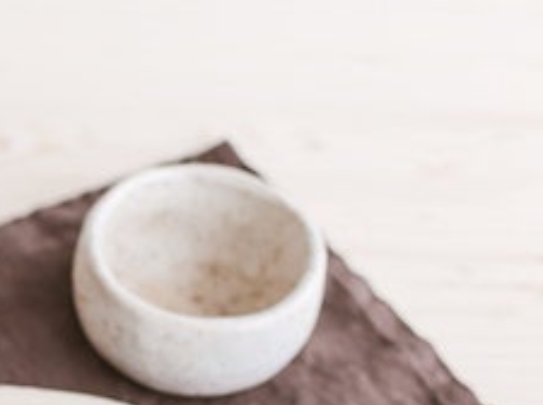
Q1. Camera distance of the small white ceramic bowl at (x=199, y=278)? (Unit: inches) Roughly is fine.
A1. Approximately 45in.

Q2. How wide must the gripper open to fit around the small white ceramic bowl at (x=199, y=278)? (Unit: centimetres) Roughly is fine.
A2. Somewhere near 8cm.

